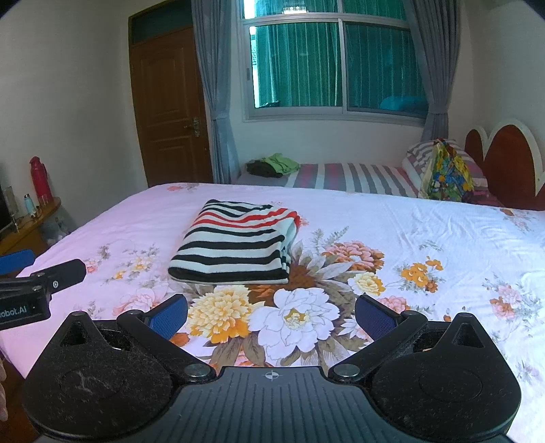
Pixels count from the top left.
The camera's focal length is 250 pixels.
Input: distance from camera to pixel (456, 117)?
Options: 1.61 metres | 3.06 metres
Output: 1.61 metres
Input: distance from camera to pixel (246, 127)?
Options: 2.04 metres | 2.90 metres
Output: 2.04 metres
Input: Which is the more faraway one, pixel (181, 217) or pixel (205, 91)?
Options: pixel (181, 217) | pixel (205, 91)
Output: pixel (205, 91)
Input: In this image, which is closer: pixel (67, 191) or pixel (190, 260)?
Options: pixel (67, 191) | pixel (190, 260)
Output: pixel (190, 260)
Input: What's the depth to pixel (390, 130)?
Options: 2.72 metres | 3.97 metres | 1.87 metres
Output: 1.87 metres
